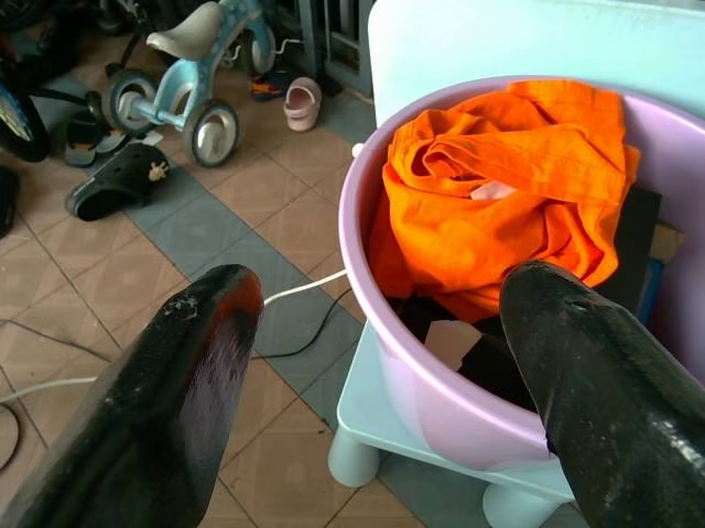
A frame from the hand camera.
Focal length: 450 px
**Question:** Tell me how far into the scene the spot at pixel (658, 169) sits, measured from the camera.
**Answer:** About 37.7 centimetres

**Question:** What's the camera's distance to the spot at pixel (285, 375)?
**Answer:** About 85.1 centimetres

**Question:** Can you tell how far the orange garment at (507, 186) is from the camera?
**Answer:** About 28.4 centimetres

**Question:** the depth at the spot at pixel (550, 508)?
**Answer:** About 59.8 centimetres

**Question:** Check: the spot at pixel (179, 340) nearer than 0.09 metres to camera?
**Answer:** Yep

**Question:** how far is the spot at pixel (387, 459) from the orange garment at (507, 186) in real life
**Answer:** About 61.8 centimetres

